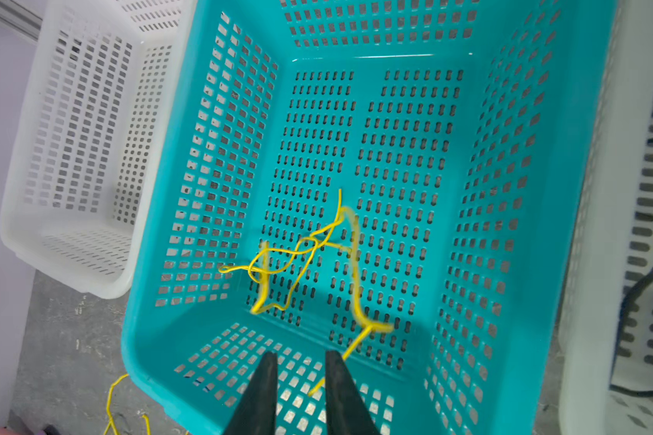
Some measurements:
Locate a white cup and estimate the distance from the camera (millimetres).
This image doesn't seem to have a white cup in it.

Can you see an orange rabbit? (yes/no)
no

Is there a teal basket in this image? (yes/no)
yes

